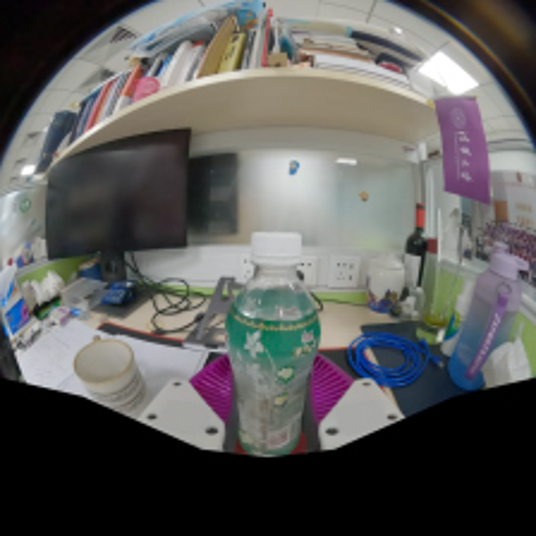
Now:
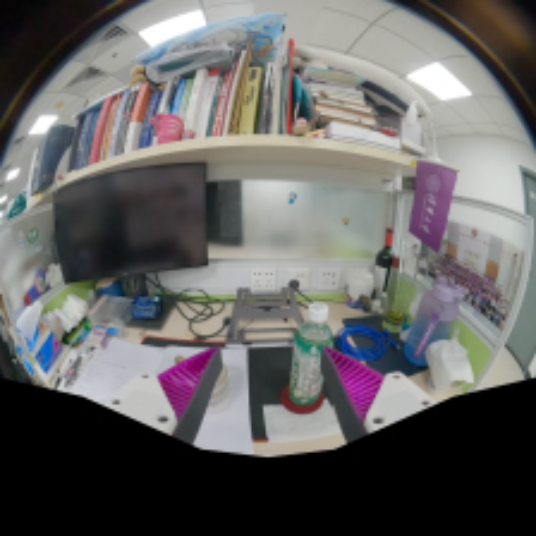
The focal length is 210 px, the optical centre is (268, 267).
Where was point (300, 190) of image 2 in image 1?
[303, 159]
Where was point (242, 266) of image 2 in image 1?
[230, 251]
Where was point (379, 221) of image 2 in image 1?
[406, 201]
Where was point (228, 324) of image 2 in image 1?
[200, 320]
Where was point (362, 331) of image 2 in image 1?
[387, 341]
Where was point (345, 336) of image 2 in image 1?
[362, 348]
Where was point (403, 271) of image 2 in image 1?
[442, 258]
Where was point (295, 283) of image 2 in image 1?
[298, 275]
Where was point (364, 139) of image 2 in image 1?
[360, 69]
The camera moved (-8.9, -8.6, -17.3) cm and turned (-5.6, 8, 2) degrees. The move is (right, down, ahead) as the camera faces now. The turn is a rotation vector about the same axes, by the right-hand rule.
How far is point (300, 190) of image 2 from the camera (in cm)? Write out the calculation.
Match in image 1: (303, 159)
Lens distortion: too large to triangulate
Depth: about 64.0 cm
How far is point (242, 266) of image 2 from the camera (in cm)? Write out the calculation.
Match in image 1: (230, 251)
Lens distortion: small
With the camera's turn undone = (230, 251) rotated by (5.6, -8, -2) degrees = (197, 231)
Shift in x = 197 - 242 = -45 px
Pixels from centre = 197 - 268 = -71 px
Depth = (focal length * move right - pixels from centre * move ahead) / shift = (210 * (-8.9) - (-71) * (-17.3)) / (-45) = (-1869 - 1228.3) / (-45) = -3097.3 / (-45) = 68.8 cm
